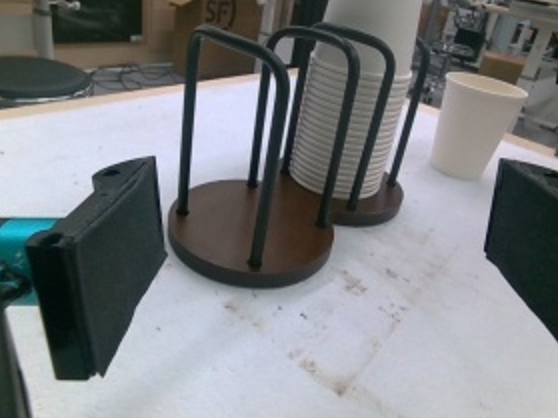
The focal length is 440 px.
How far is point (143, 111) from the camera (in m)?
0.46
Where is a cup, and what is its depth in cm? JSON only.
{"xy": [481, 101], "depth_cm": 39.7}
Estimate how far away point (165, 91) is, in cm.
53.0
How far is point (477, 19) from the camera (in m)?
3.98
